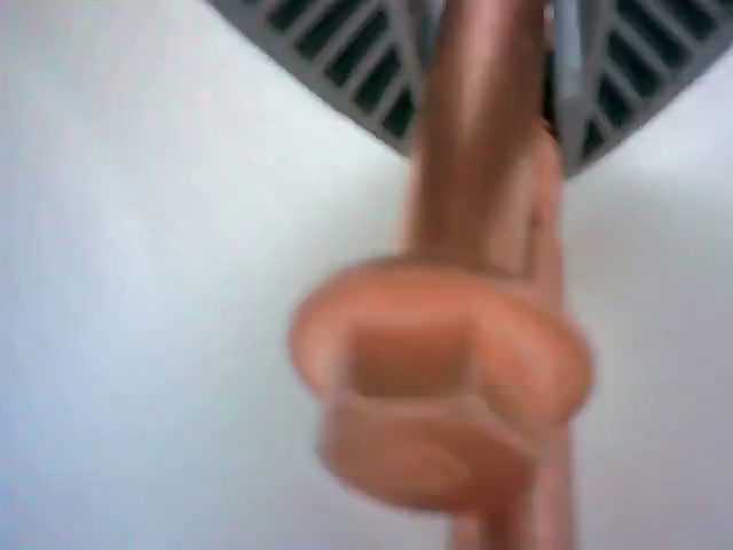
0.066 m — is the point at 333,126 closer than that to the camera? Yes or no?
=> No.
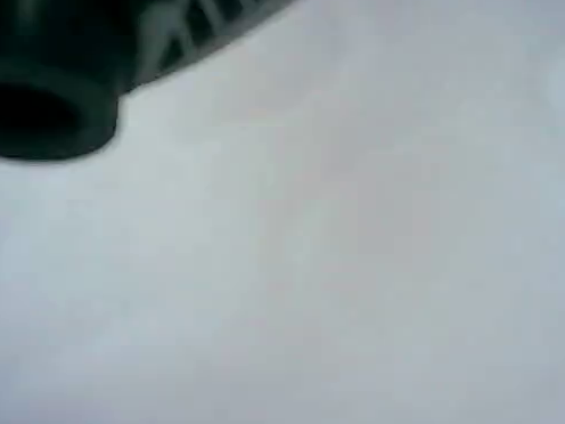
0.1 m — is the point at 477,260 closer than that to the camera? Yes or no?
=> No.
